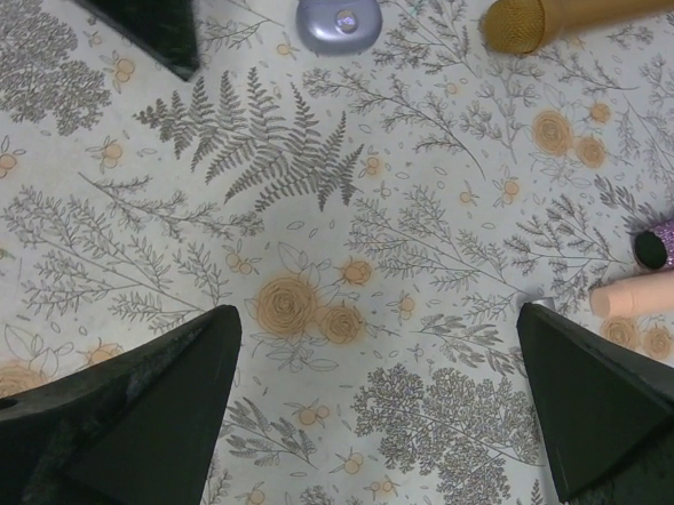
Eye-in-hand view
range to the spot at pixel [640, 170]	42 centimetres
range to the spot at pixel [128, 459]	9 centimetres
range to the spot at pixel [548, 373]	12 centimetres
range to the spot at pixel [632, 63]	43 centimetres
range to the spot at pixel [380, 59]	38 centimetres
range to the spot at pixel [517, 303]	38 centimetres
